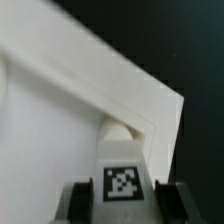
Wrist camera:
pixel 75,120 distance from lens ... 6 inches
pixel 142,117 depth (from camera) ... 5 inches
measured distance pixel 142,117 to pixel 51,96 ... 3 inches
pixel 159,140 depth ... 5 inches
